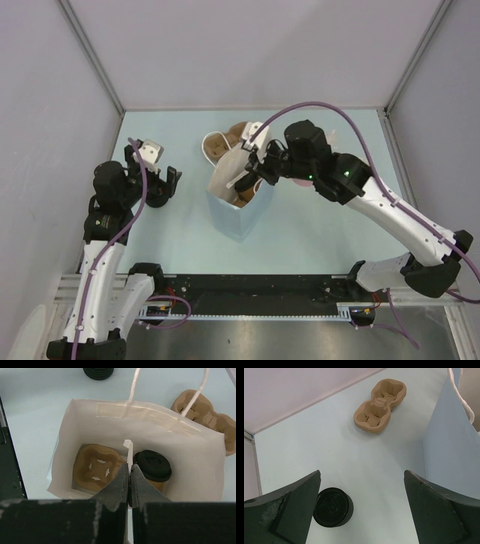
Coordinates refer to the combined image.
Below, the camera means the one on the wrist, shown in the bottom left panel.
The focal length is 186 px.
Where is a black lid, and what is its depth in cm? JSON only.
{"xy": [152, 465], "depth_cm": 37.9}
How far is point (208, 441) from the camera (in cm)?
26.9
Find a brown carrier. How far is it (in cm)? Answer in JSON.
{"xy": [96, 466], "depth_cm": 46.0}
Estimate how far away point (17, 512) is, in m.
0.032
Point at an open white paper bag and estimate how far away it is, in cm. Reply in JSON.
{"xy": [190, 458], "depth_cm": 32.0}
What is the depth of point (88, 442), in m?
0.428
